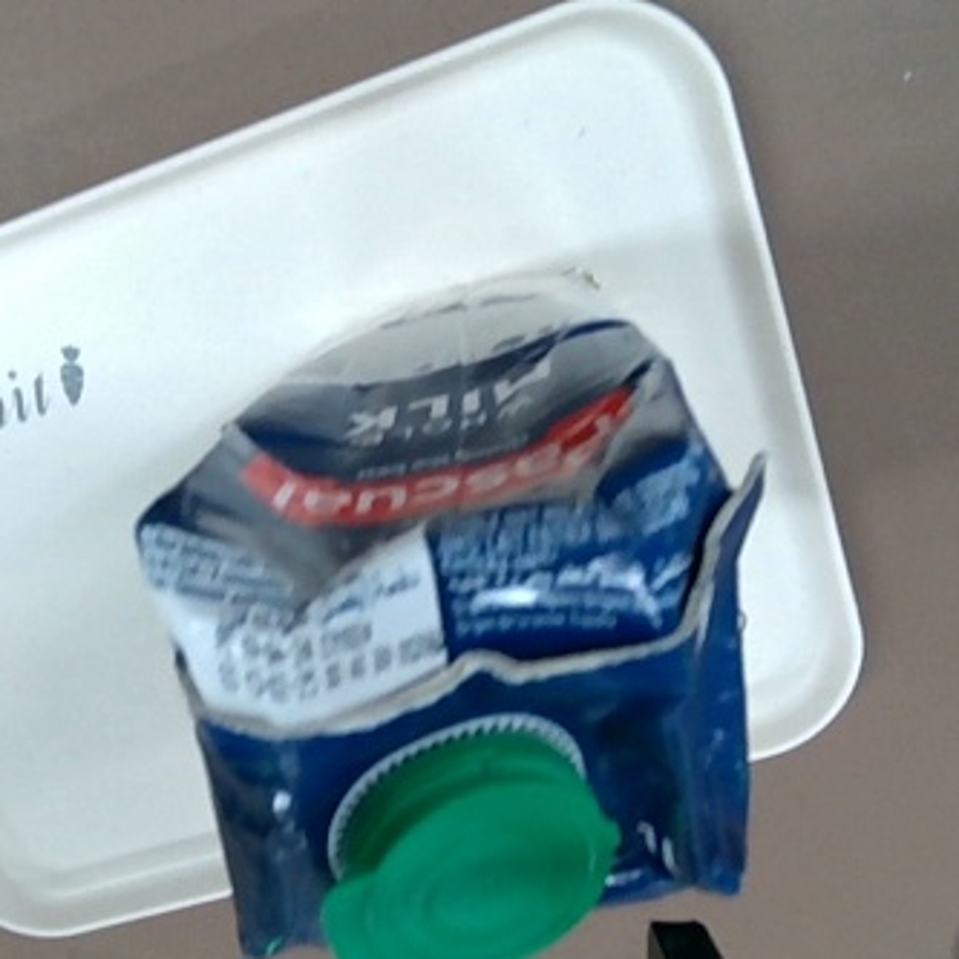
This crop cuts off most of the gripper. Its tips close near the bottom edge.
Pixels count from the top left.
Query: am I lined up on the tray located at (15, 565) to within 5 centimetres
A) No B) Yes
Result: A
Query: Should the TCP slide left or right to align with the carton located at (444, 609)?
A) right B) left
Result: A
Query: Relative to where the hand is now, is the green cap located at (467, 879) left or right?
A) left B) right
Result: B
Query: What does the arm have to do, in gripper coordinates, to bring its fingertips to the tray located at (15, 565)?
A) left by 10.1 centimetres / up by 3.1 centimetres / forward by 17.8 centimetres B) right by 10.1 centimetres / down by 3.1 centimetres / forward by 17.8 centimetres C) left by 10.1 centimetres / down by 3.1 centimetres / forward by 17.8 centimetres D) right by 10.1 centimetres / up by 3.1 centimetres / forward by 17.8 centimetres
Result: A
